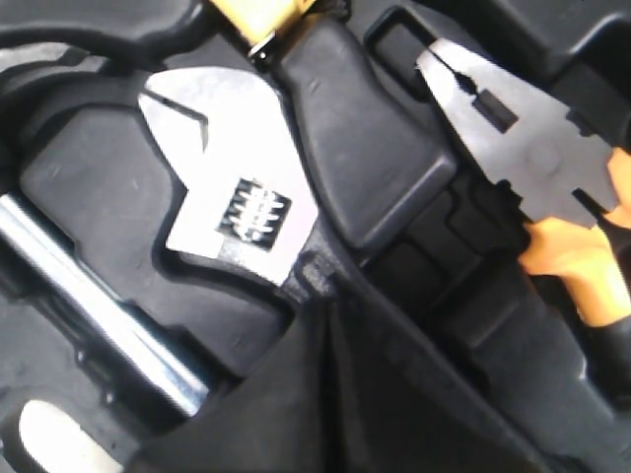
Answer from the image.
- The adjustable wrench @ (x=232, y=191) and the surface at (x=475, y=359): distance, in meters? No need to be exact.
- Approximately 0.08 m
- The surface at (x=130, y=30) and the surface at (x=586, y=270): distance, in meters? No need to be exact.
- Approximately 0.13 m
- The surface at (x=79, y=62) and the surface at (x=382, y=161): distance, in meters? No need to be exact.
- Approximately 0.09 m
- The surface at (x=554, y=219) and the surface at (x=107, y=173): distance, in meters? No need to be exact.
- Approximately 0.12 m
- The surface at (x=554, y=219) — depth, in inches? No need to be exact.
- Approximately 5 in
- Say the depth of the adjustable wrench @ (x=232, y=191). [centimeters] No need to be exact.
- Approximately 13 cm
